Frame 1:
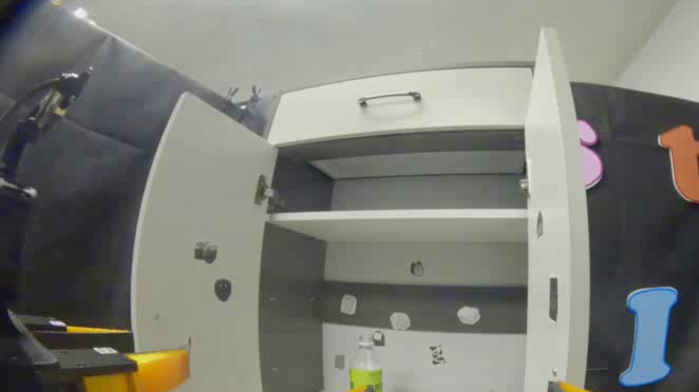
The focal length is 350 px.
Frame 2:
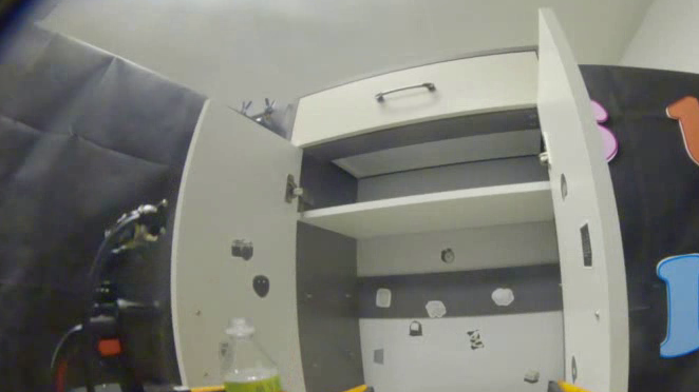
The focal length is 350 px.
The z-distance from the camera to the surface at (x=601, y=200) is 19.4 centimetres.
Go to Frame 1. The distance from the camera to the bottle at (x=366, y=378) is 55.3 centimetres.
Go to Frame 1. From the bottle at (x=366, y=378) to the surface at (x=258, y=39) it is 231.0 centimetres.
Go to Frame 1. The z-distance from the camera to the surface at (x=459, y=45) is 197.0 centimetres.
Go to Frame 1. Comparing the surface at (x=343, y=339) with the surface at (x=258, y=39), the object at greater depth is the surface at (x=258, y=39).
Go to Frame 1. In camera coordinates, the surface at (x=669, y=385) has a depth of 44.4 centimetres.
